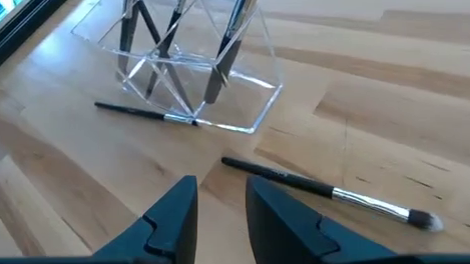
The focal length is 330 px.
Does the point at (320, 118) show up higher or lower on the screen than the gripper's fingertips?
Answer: Higher
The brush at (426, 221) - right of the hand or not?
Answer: Yep
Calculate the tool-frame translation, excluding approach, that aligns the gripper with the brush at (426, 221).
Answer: Right by 11.0 cm; down by 4.6 cm
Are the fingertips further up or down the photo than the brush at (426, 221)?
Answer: Up
